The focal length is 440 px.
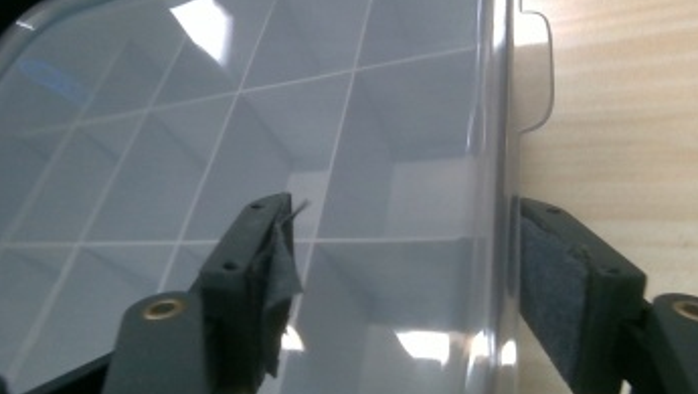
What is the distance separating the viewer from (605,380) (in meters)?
0.077

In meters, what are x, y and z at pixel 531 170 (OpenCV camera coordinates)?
(0.082, -0.012, 0.197)

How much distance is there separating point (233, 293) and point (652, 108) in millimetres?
199

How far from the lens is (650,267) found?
0.519ft

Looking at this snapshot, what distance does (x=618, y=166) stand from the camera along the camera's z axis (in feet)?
0.598

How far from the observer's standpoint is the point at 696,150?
17.3cm

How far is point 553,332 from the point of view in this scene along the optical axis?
85 millimetres

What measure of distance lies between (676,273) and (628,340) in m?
0.108

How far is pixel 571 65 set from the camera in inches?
8.55

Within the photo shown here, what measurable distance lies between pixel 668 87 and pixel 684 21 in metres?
0.042

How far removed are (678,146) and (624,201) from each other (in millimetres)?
33

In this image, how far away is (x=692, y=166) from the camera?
0.559ft

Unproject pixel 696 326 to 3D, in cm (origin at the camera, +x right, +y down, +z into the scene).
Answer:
(5.3, 2.0, 6.5)

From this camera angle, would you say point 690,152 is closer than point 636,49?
Yes

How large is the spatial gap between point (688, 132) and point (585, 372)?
153 millimetres

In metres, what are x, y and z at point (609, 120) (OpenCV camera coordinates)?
(0.118, -0.035, 0.194)

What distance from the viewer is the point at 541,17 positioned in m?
0.238

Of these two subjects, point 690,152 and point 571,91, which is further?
point 571,91

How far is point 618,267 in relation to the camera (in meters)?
0.074
